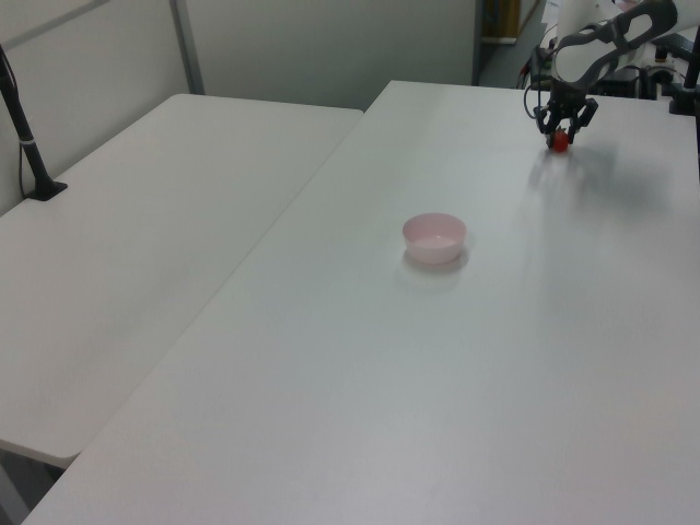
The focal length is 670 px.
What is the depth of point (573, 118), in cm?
146.4
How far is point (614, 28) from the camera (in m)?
1.132
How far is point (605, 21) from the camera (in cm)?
124.9
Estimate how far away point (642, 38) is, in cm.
110.3
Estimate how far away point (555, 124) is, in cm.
146.8
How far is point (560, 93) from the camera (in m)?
1.404
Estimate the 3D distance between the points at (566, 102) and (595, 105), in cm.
8.9
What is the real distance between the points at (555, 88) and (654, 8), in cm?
35.0
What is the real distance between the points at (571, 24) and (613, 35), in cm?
16.6
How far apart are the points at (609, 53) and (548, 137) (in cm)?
35.6
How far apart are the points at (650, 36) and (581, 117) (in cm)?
40.6
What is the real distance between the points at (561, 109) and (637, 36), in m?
0.340
